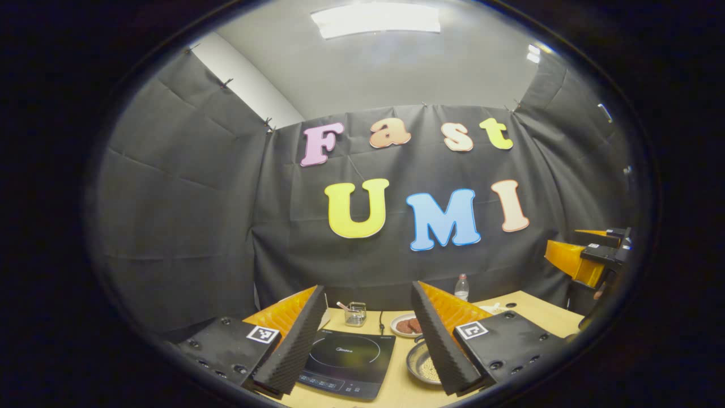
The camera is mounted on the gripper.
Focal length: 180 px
Input: depth of the spot at pixel (431, 310)
I need it in centimetres. Reply in plain English.
Output: The distance between the lens and the spot at pixel (431, 310) is 9.5cm.
Input: Which of the spot at pixel (379, 143) and the spot at pixel (243, 294) is at the greater distance from the camera? Reply in plain English.
Output: Comparing how far the spot at pixel (379, 143) and the spot at pixel (243, 294) are from the camera, the farther is the spot at pixel (379, 143).
Input: please estimate depth for the spot at pixel (368, 249)
I need it in centimetres. Reply in plain English.
Output: From the lens, the spot at pixel (368, 249) is about 89.3cm away.
